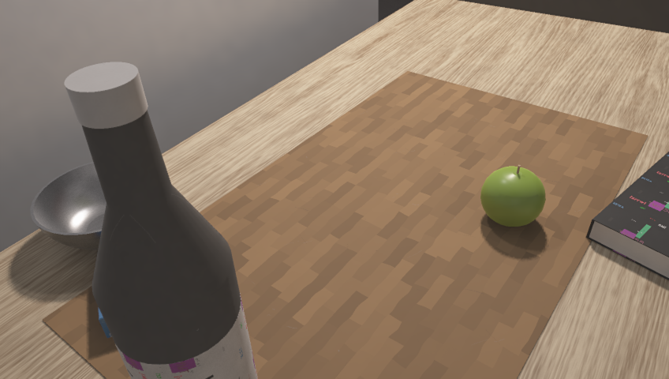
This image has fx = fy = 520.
Q1. Give me the depth of the bottle seen at (155, 245). Report lengths in centimetres. Tell me briefly.
A1. Approximately 25.5 centimetres.

Q2. Give me the depth of pixel (614, 91). Report lengths in centimetres. Tell me briefly.
A2. Approximately 83.9 centimetres.

Q3. Give me the depth of pixel (309, 4). Report lengths in centimetres. Tell me briefly.
A3. Approximately 113.2 centimetres.

